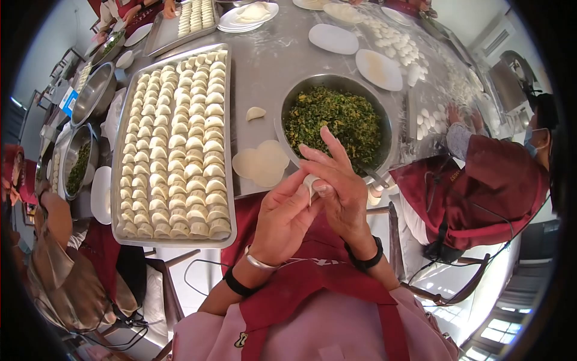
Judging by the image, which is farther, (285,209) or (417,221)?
(417,221)

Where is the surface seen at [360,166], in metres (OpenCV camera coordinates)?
(0.176, -0.014, 0.397)

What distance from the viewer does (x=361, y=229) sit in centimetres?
23.3

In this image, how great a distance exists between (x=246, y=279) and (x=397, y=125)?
22.41 inches

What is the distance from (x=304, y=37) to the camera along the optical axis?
0.541 meters

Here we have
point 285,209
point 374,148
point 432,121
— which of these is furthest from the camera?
point 432,121

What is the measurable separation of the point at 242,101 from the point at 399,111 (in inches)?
19.77

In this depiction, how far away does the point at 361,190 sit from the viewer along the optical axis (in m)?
0.217

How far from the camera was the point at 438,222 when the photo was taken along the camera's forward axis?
422 mm

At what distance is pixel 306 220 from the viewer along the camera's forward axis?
0.845ft

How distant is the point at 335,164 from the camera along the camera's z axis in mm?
230

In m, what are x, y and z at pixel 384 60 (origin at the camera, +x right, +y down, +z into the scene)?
(0.368, -0.410, 0.509)

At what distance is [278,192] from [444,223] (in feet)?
1.802

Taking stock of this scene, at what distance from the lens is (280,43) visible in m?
0.525

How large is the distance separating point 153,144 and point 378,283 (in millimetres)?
595

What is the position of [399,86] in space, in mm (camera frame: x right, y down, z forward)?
(401, -302, 496)

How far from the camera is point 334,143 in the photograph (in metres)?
0.241

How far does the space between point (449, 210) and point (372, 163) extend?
0.307m

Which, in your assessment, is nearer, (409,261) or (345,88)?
(345,88)

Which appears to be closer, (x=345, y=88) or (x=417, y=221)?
(x=345, y=88)

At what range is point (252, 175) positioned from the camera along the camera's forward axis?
1.412 ft

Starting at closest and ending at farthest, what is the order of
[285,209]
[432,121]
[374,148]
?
[285,209], [374,148], [432,121]

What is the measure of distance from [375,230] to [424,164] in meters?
0.673
